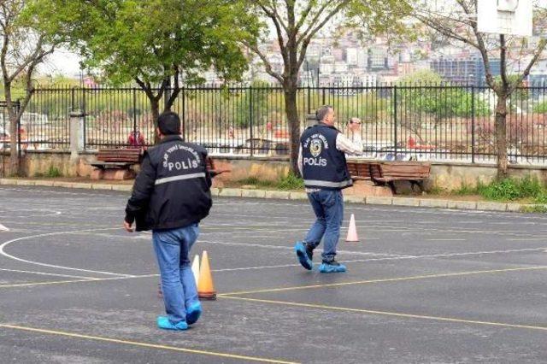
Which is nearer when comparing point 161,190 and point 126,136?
point 161,190

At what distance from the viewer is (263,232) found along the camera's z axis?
68.8ft

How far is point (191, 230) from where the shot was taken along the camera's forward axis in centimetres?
1121

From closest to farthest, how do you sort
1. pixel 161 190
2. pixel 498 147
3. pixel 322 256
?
pixel 161 190 → pixel 322 256 → pixel 498 147

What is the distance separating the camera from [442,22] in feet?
107

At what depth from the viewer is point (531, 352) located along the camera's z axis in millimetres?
10000

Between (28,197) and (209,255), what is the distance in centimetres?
1435

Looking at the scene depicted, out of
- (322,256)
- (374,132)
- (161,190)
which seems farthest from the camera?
(374,132)

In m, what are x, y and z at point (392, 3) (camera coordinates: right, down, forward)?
(2.96, -4.42, 32.34)

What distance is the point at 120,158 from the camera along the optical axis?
37.1 meters

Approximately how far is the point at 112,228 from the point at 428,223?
584cm

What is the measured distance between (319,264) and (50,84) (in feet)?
102

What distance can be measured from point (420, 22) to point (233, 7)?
15.9 ft

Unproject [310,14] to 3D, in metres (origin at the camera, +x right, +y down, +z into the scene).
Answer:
(0.98, -4.41, 34.41)

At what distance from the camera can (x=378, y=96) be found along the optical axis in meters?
36.1

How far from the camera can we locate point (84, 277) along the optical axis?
1490 cm

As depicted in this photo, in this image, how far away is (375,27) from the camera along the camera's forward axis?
34000 millimetres

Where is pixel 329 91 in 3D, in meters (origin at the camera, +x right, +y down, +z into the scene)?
(1.49, -2.40, 34.78)

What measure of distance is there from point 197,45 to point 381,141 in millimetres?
6004

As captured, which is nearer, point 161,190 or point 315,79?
point 161,190

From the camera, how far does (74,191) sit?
33.6m

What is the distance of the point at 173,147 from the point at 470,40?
2190 centimetres
